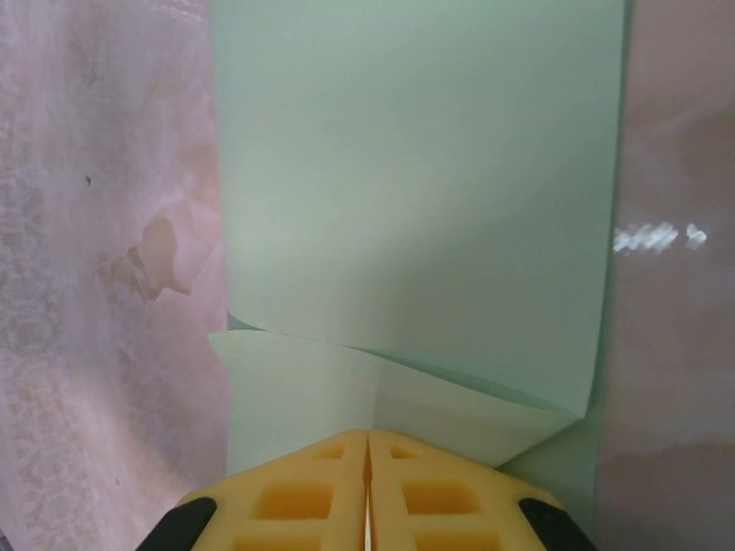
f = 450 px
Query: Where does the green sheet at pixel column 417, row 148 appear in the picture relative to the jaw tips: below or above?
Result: The green sheet at pixel column 417, row 148 appears above the jaw tips in the picture.
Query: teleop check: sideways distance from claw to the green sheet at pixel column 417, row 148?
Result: Close to 0.8cm right.
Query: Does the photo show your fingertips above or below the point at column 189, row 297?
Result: In the photo, the fingertips are below the point at column 189, row 297.
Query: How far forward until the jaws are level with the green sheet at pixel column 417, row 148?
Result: 1.1cm ahead.
